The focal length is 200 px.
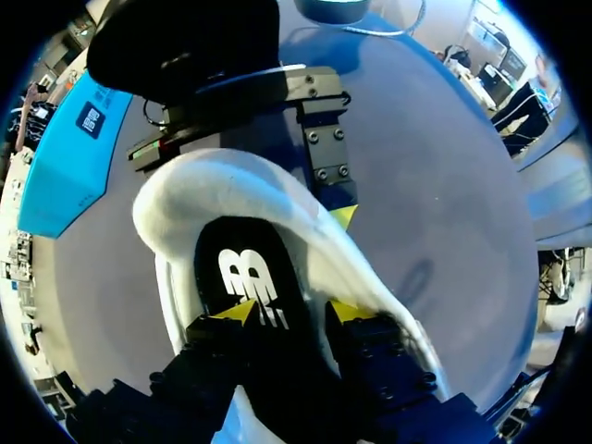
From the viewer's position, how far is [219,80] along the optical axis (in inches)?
2.81

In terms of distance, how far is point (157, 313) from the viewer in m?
0.146

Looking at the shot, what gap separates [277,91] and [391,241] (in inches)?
5.39

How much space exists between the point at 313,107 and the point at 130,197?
0.747 ft

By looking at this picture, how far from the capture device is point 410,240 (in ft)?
0.482

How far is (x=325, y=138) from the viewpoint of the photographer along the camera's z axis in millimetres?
92

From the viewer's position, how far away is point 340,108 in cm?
8.2

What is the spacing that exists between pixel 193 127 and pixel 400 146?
182 millimetres

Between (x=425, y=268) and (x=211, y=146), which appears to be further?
(x=211, y=146)

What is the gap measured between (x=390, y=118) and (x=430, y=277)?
0.168 metres

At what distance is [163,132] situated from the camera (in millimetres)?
86

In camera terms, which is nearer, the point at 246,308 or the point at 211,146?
the point at 246,308

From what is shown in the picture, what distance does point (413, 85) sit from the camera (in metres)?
0.185

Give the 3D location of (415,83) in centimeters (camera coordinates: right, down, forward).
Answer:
(17.6, -20.8, 18.6)

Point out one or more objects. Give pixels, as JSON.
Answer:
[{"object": "insole", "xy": [245, 268]}]

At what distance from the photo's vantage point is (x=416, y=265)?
0.467 feet

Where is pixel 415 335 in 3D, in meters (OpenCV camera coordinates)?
(0.061, 0.055, 0.074)

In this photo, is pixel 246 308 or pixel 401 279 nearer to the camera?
pixel 246 308
